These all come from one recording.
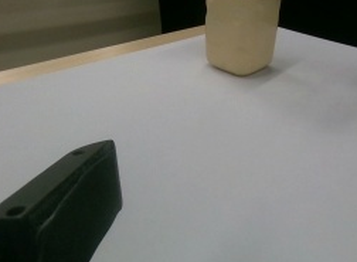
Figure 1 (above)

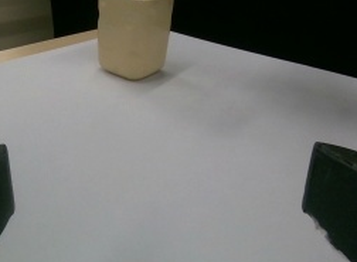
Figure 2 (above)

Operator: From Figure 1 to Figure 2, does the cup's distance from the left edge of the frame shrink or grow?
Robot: shrink
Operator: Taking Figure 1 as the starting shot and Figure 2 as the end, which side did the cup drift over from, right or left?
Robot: right
